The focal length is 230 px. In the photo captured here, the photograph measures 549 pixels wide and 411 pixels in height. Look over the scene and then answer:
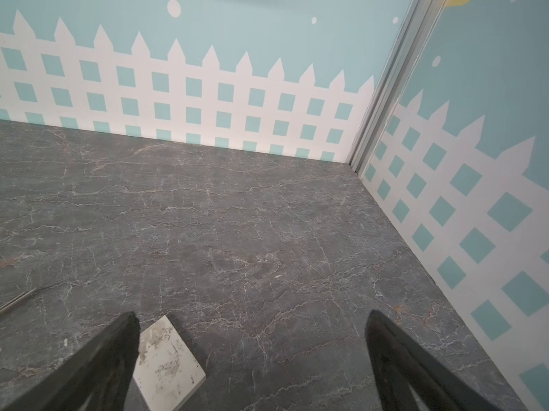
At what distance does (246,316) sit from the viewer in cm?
21.1

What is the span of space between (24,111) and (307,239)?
1.849 feet

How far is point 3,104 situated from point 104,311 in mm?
486

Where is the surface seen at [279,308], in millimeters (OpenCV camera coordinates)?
(3, 92, 225)

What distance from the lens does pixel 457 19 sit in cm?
34.5

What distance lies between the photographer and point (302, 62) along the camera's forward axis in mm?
418

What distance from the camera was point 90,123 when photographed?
16.47 inches

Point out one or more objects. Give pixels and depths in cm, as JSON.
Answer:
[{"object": "small white plate", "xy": [167, 363], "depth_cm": 16.2}]

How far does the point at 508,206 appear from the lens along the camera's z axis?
279 millimetres

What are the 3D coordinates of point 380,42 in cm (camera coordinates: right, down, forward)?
(18.4, -27.0, 41.9)

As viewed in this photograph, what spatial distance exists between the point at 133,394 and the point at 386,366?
0.17 meters

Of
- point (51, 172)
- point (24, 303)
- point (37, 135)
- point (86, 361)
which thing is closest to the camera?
point (86, 361)

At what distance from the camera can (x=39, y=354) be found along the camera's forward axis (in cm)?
15.3

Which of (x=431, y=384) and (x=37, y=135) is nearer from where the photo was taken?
(x=431, y=384)

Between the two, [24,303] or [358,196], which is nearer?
[24,303]

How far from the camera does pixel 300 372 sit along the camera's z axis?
0.19m

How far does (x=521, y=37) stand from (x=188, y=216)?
42.4cm

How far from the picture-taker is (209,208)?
1.003 ft
